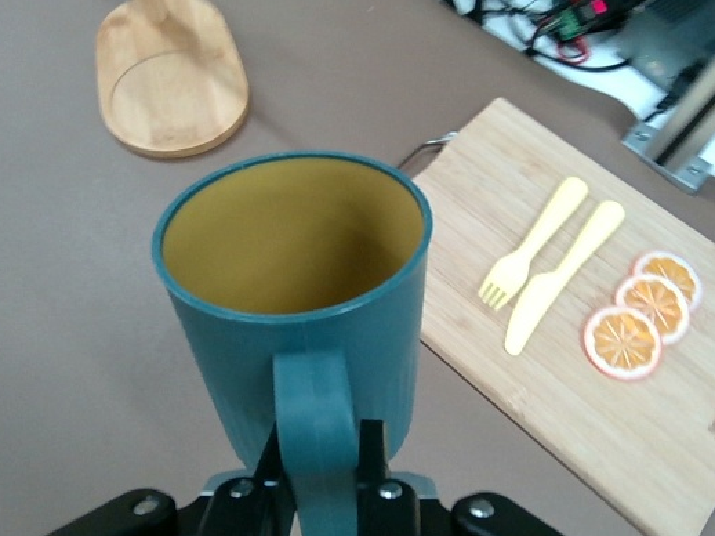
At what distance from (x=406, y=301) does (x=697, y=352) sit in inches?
14.56

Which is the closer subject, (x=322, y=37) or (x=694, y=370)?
(x=694, y=370)

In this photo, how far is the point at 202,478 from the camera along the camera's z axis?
36.6 cm

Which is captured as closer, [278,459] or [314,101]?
[278,459]

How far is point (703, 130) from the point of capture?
1.468ft

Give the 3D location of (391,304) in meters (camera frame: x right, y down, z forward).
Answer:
(0.009, 0.009, 0.136)

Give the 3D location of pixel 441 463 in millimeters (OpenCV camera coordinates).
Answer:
(59, 139, 378)

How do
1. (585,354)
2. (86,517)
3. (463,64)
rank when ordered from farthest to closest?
1. (463,64)
2. (585,354)
3. (86,517)

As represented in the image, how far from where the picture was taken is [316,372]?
0.125 m

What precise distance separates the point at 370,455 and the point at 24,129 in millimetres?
503

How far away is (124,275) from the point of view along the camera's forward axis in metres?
0.431

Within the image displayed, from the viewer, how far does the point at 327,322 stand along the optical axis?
12.7 centimetres

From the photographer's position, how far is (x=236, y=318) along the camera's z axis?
5.00 inches

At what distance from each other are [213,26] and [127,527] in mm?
546

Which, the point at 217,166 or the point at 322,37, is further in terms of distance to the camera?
the point at 322,37

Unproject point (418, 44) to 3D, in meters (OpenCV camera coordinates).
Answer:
(0.066, -0.238, 0.569)

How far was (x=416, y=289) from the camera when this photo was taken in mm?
145

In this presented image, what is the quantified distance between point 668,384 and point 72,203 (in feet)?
1.649

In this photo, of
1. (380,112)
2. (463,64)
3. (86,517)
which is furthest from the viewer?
(463,64)

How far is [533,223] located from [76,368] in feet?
1.245

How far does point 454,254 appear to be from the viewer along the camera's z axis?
0.436 m

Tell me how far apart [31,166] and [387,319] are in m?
0.460

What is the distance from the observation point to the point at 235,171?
0.575 ft
